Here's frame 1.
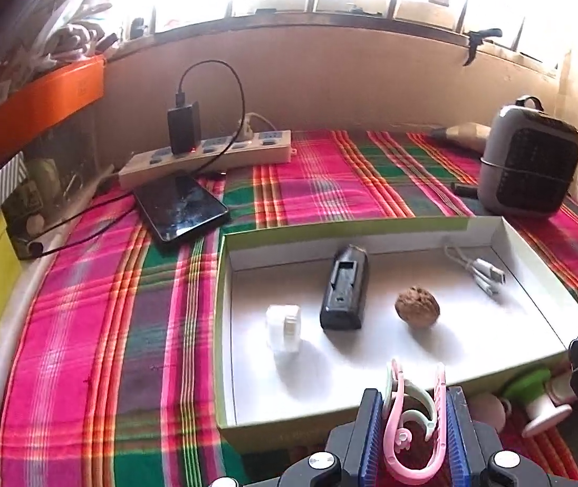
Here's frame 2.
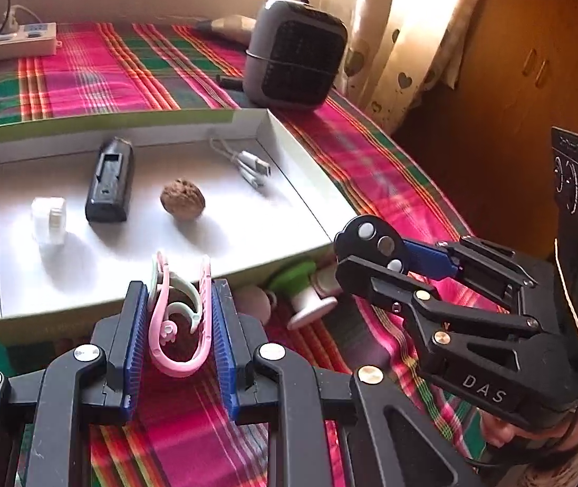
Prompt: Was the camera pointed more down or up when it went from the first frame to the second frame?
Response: down

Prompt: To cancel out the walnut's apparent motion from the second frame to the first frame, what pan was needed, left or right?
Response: right

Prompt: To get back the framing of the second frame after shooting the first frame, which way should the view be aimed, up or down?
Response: down

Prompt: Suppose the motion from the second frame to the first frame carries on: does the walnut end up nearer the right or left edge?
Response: right

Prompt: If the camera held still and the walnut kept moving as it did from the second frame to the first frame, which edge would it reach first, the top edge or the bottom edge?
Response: the bottom edge

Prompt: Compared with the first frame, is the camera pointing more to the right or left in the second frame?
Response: right

